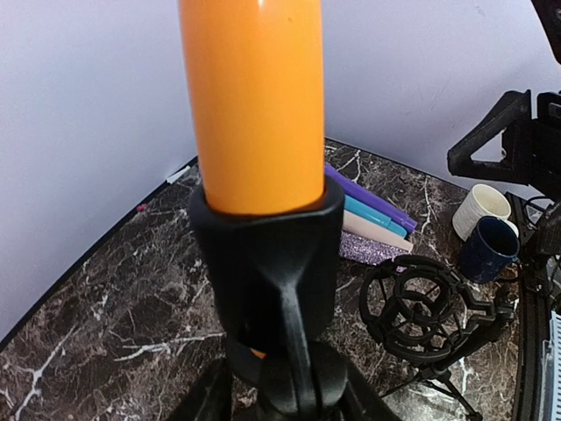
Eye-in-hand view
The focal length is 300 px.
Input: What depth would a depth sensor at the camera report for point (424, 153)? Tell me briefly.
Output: The camera is 683 millimeters from point (424, 153).
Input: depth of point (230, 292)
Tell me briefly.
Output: It's 78 millimeters away.
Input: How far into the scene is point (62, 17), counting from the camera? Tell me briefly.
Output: It's roughly 274 millimeters from the lens.
